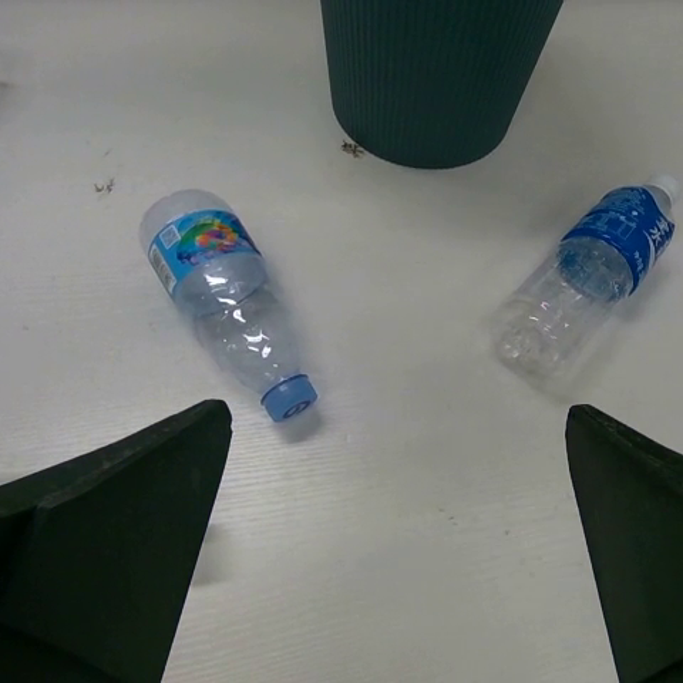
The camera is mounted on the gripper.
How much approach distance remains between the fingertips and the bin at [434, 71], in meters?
Along the gripper's pointing direction, the bin at [434, 71] lies ahead of the fingertips by 0.315 m.
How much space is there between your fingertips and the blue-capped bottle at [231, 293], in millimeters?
Straight-line range from the fingertips to the blue-capped bottle at [231, 293]: 228 mm.
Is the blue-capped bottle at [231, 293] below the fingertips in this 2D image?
No.
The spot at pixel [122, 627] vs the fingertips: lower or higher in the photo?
In the photo, the spot at pixel [122, 627] appears lower than the fingertips.
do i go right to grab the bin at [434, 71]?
Yes.
